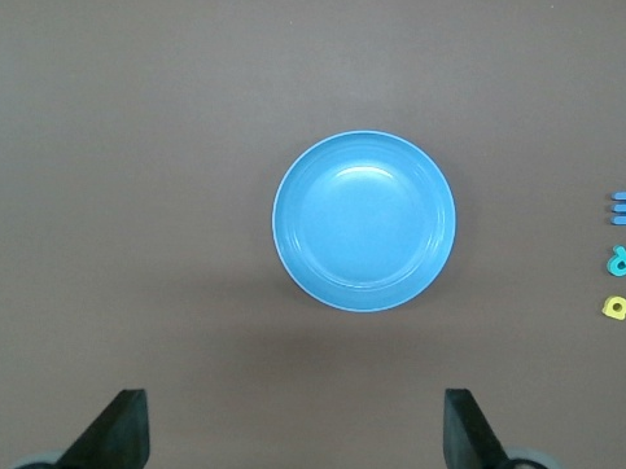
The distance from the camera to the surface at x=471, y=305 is 57.3 cm.
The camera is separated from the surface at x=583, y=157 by 54.7 cm.
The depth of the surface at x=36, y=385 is 60.7 cm.
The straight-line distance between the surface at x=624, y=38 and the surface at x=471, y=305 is 34.1 cm.
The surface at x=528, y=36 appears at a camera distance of 53.2 cm.
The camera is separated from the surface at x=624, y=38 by 52.8 cm.
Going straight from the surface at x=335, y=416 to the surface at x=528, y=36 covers 48.3 cm.
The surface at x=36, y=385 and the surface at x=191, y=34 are 44.5 cm apart.
